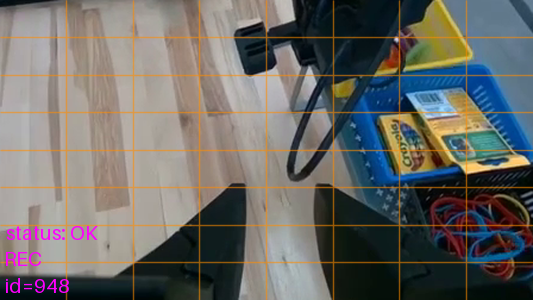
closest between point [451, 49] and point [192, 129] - Point [451, 49]
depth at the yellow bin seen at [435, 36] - 46.7 cm
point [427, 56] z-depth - 47.5 cm
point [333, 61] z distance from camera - 31.6 cm
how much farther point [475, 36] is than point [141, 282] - 184.9 cm
